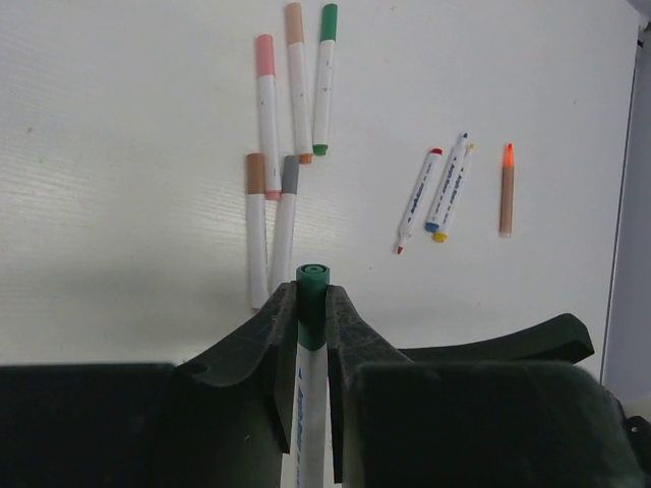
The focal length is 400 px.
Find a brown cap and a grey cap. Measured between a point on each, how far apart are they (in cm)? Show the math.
Brown cap: pixel (254, 160), depth ≈ 29.4 cm
Grey cap: pixel (290, 170), depth ≈ 30.8 cm
Gap in the image plane ≈ 2.5 cm
Depth gap = 30.8 - 29.4 = 1.4 cm
Distance = sqrt(gap in the image plane^2 + depth gap^2) = sqrt(2.5^2 + 1.4^2) = 2.9 cm
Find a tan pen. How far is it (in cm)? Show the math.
Pixel: (510, 162)
Opposite edges: (505, 236), (509, 144)
Size in pixels = sqrt((509 - 505)^2 + (236 - 144)^2) = 92 px
Real size ≈ 10.5 cm
Depth = focal length * real size / size in pixels = 400 * 10.5 / 92 = 45.7 cm
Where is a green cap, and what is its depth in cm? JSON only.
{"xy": [329, 20], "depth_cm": 31.9}
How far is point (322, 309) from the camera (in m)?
0.146
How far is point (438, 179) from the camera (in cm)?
39.7
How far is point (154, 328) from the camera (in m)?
0.269
